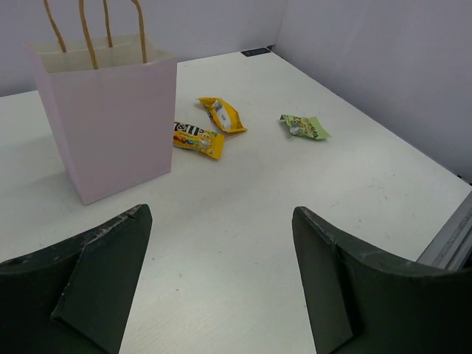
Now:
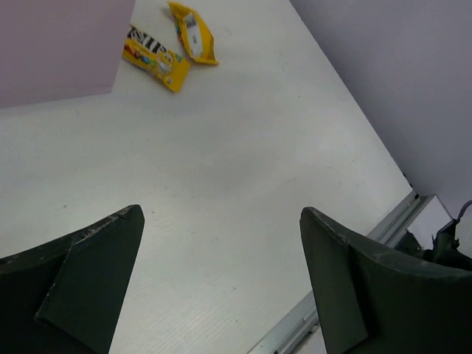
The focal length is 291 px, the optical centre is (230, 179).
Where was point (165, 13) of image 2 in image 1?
[198, 106]
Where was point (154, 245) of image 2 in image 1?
[226, 279]
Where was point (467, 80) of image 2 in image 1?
out of view
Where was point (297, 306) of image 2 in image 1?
hidden
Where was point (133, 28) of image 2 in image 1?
[177, 123]
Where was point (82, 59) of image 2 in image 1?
[147, 152]
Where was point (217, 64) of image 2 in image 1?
[245, 130]
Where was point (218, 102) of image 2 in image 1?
[253, 158]
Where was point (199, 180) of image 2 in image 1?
[252, 221]
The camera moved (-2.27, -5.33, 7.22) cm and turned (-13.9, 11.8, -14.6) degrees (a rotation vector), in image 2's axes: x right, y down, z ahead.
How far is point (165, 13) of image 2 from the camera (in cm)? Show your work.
In image 1: (198, 106)
Lens distortion: small
With the camera's turn undone = (198, 106) rotated by (13.9, -11.8, 14.6) degrees = (161, 5)
Disparity in y = 5 - 13 = -8 px, too small to triangulate
Depth by eye ≈ 49.4 cm
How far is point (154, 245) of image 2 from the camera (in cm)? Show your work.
In image 1: (226, 279)
Lens distortion: small
With the camera's turn undone = (226, 279) rotated by (13.9, -11.8, 14.6) degrees = (151, 196)
Disparity in y = 196 - 245 = -49 px
Pixels from centre = 196 - 179 = 17 px
Depth = (focal length * move down - pixels from centre * move ahead) / disparity = (291 * (-5.33) - 17 * 7.22) / (-49) = (-1551.03 - 122.74) / (-49) = -1673.77 / (-49) = 34.2 cm
